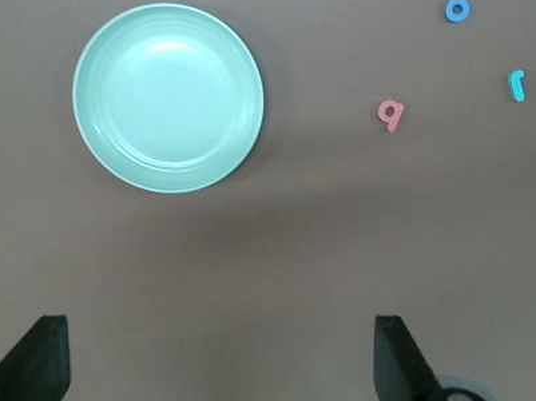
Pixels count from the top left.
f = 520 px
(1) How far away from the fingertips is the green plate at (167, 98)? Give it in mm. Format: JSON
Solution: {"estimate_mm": 412}
